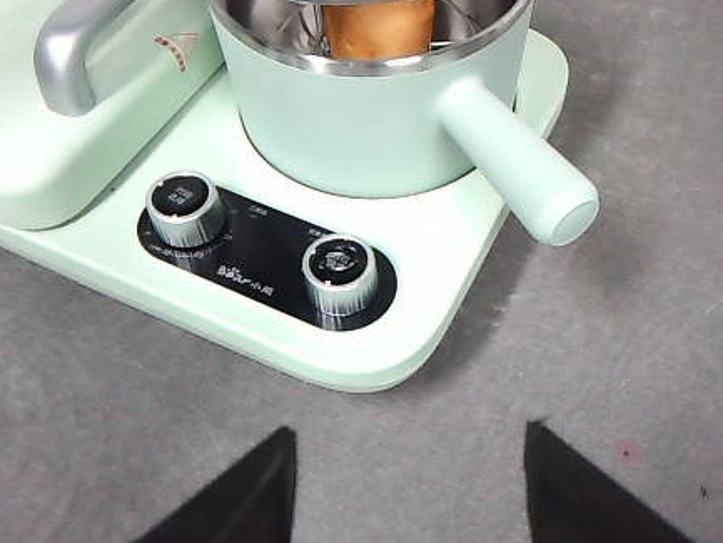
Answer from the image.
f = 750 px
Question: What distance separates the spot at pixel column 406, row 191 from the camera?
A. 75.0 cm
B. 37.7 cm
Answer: B.

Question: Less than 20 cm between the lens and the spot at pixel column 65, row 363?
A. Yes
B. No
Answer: B.

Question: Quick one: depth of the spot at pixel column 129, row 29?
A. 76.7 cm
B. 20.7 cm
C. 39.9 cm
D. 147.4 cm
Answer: C.

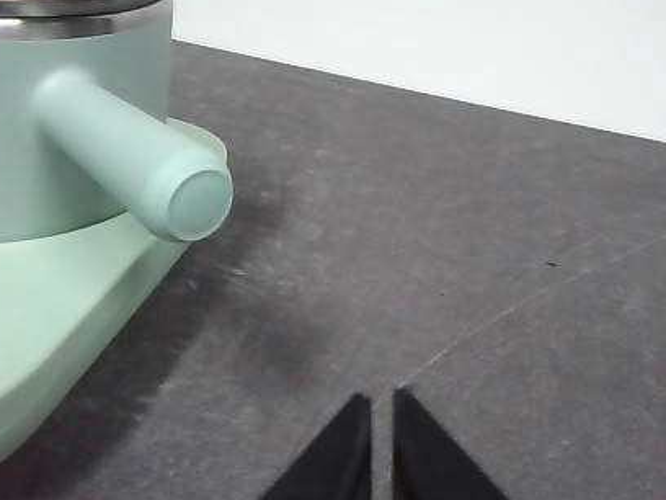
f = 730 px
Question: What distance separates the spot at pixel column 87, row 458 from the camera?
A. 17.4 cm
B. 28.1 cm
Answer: B.

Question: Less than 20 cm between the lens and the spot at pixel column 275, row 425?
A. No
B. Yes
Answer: A.

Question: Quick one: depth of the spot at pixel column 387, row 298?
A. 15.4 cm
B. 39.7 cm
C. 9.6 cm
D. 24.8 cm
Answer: B.

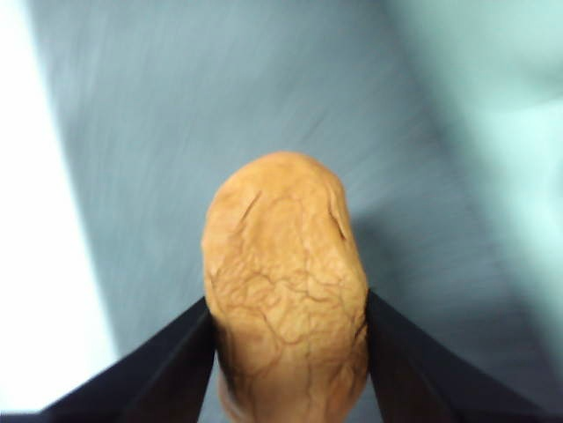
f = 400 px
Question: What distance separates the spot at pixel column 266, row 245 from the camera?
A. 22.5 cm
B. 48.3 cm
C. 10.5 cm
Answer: C.

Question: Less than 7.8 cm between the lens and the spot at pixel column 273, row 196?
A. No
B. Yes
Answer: A.

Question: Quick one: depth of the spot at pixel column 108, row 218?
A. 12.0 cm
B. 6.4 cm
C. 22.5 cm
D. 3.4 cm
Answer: C.

